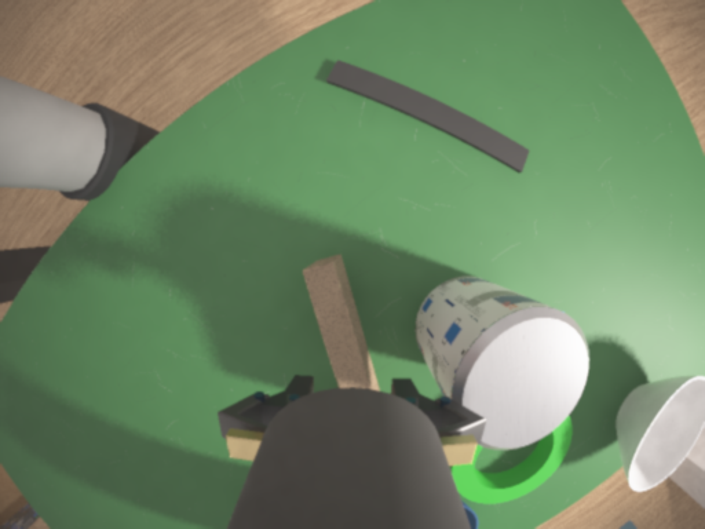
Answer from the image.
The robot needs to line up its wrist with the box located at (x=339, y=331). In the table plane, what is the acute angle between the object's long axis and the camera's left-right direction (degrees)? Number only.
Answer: 74
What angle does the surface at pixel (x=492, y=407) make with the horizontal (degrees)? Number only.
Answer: 0
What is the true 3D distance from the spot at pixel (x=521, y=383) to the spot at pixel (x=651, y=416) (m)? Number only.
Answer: 0.201
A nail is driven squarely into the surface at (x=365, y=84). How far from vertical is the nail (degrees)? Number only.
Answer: 1
